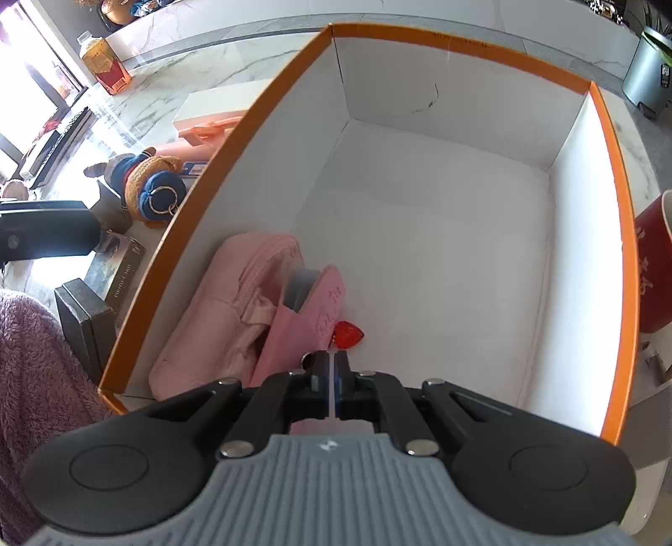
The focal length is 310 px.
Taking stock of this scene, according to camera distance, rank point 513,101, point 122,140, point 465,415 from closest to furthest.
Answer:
point 465,415
point 513,101
point 122,140

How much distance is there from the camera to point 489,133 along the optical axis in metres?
0.23

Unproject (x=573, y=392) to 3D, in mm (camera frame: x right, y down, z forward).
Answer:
(116, 52, 111)

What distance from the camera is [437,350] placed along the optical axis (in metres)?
0.21

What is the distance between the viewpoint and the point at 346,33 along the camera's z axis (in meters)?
0.19

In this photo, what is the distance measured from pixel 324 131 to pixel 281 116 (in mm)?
72

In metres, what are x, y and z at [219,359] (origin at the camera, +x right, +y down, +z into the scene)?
(-0.056, 0.038, 0.147)

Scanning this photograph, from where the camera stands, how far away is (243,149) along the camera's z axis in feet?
0.57

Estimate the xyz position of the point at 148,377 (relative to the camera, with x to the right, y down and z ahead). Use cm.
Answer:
(-9.7, 5.0, 14.2)

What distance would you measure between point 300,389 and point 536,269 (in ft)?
0.70

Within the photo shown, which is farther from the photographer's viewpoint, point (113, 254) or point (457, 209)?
point (113, 254)

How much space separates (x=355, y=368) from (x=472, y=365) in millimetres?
82

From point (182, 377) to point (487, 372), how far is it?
0.19 m

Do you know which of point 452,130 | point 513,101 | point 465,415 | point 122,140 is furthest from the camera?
point 122,140

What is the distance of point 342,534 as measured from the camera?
0.118ft

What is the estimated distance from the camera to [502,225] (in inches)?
9.00

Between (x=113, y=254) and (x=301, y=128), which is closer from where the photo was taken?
(x=301, y=128)

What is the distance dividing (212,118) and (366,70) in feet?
0.63

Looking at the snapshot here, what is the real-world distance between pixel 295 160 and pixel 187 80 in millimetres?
380

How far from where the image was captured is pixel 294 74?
0.613ft

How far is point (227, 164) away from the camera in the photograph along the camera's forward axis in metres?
0.17

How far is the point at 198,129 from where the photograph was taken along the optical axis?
0.27 m

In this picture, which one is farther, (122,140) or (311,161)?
(122,140)
